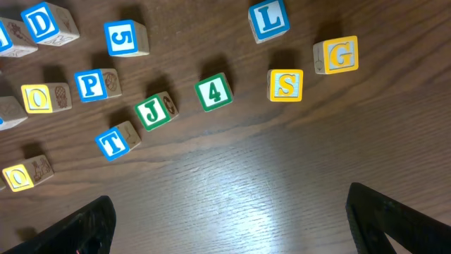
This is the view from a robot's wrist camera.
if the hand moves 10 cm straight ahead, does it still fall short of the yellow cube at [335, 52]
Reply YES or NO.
YES

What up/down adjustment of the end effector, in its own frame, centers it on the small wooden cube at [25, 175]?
down 8.9 cm

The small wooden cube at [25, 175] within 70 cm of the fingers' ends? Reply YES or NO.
YES

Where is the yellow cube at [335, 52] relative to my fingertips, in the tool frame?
right 10.0 cm, up 4.6 cm, forward 14.3 cm

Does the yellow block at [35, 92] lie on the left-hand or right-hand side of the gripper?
left

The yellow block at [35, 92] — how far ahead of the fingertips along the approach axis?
15.6 cm

